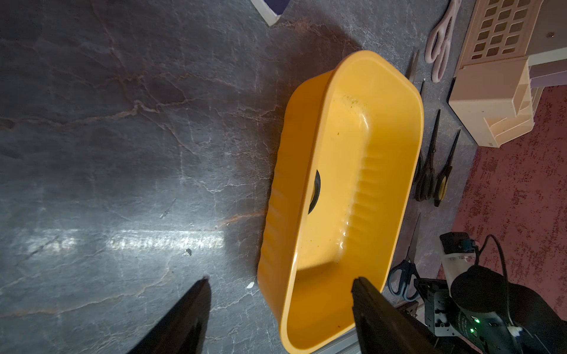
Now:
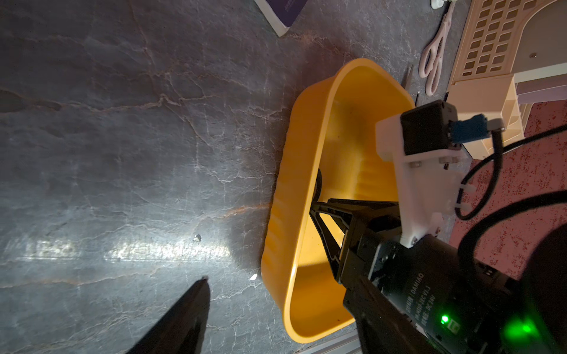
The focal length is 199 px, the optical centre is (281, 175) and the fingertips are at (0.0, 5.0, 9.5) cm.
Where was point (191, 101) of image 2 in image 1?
[170, 106]
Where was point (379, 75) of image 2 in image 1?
[382, 68]
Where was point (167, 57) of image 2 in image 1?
[139, 57]
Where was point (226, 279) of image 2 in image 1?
[221, 290]
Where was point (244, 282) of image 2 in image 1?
[240, 291]
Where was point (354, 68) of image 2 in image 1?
[354, 62]
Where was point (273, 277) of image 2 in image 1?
[268, 285]
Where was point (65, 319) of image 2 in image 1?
[47, 348]
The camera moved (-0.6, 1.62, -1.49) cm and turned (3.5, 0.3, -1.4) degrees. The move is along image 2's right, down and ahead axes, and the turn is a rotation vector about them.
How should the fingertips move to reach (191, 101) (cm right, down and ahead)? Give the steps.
Same point in image 1: (170, 106)
Lens distortion: small
With the camera's turn undone = (170, 106) rotated by (-3.5, -0.3, 1.4) degrees = (172, 117)
Disparity in x = 172 - 191 = -19 px
Pixels from centre = 172 - 281 = -109 px
Depth = (focal length * move right - pixels from centre * move ahead) / disparity = (199 * (-0.6) - (-109) * (-1.49)) / (-19) = (-119.4 - 162.41) / (-19) = -281.81 / (-19) = 14.8 cm
Right of the camera ~ -6.7 cm
Down from the camera ~ -5.2 cm
From the fingertips = (right, down, depth) - fingertips = (-6.7, -5.2, 14.8) - (0.0, 5.0, 9.5) = (-6.7, -10.2, 5.3) cm
Between the fingers? no
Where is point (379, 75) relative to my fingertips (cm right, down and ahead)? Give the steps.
Same point in image 1: (382, 68)
Lens distortion: small, but non-square pixels can throw off triangulation
Depth by eye ~ 18.0 cm
Right of the camera ~ 8.9 cm
Down from the camera ~ -8.5 cm
From the fingertips = (right, down, depth) - fingertips = (8.9, -8.5, 18.0) - (0.0, 5.0, 9.5) = (8.9, -13.5, 8.5) cm
Between the fingers? no
